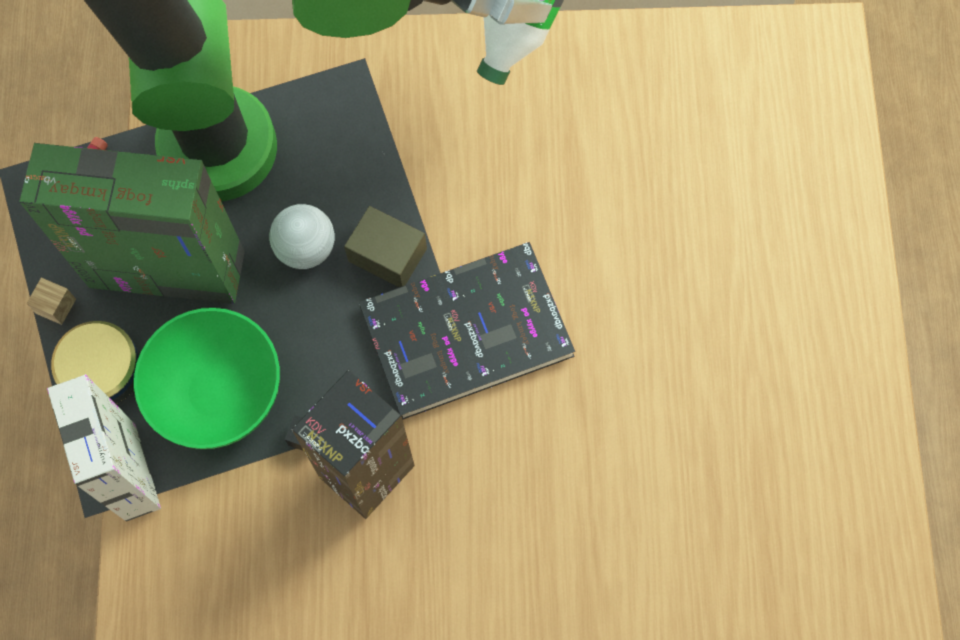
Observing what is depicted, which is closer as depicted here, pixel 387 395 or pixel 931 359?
pixel 387 395

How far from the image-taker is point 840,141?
4.973 feet

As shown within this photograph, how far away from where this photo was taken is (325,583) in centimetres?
137.2

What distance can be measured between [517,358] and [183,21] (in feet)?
1.518

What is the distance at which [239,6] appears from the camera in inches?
76.47

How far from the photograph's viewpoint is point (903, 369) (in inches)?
56.40

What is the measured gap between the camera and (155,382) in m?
1.417

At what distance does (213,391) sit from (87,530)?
0.855 m

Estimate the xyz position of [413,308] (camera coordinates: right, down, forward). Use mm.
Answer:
(-68, -12, 1442)

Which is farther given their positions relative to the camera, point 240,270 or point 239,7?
point 239,7

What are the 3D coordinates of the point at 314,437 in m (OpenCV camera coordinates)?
(-0.143, 0.102, 1.216)

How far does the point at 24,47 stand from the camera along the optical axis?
2452mm

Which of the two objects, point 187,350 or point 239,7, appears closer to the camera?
point 187,350

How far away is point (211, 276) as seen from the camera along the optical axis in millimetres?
1391

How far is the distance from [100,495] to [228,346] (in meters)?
0.224

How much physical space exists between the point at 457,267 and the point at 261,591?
15.01 inches

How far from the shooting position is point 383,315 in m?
1.441

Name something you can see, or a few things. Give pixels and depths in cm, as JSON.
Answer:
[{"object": "book", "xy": [466, 330], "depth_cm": 143.4}]
